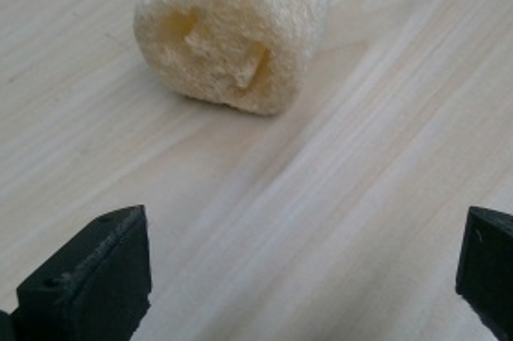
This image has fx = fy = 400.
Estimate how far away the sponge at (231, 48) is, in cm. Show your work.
Real span ≈ 6.3 cm
Opposite edges: (141, 48), (314, 48)
Span in the image = 314 - 141 = 173 px
Depth = focal length * real span / span in the image = 400 * 6.3 / 173 = 14.6 cm
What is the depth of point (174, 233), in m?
0.15
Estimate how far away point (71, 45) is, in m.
0.19
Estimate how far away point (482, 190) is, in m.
0.15
